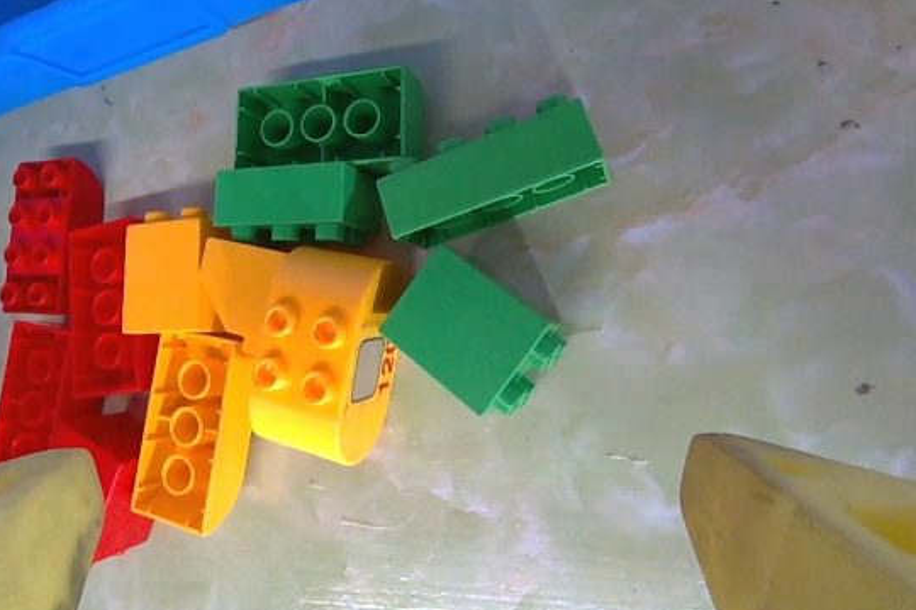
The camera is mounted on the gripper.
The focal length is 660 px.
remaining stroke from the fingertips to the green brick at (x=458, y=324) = 3.3 in
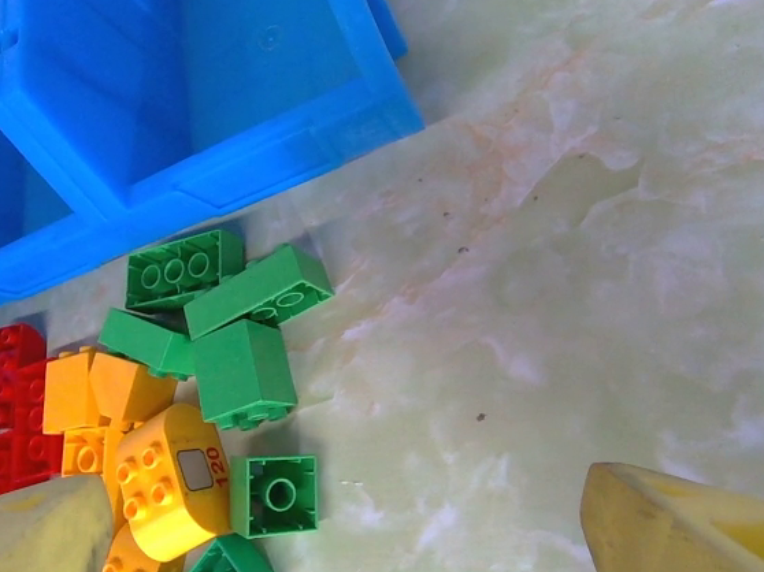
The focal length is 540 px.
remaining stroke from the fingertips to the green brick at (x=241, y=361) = 5.1 in
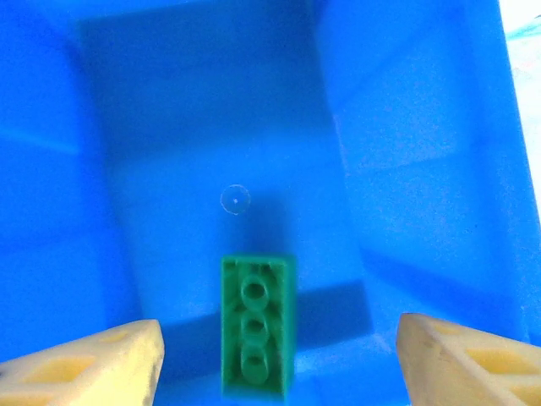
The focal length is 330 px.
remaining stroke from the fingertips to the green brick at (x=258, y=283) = 1.8 in
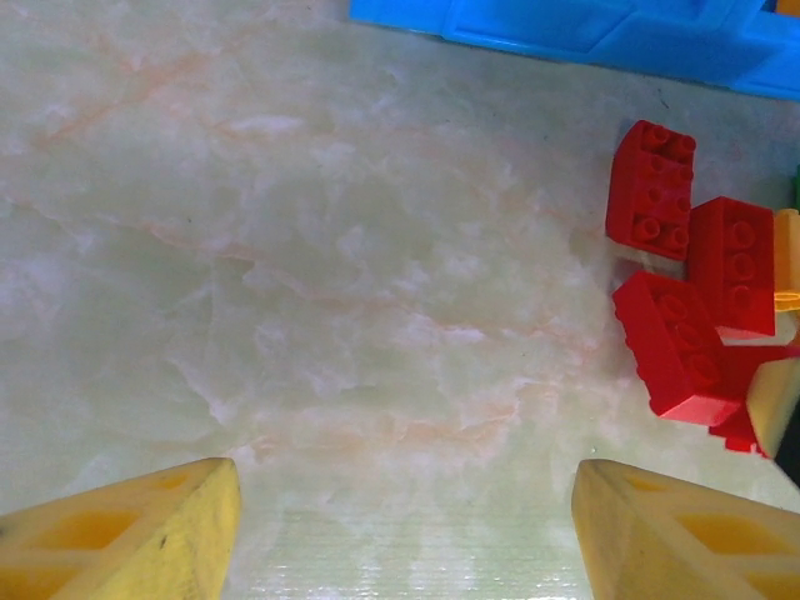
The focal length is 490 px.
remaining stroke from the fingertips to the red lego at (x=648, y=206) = 6.0 in
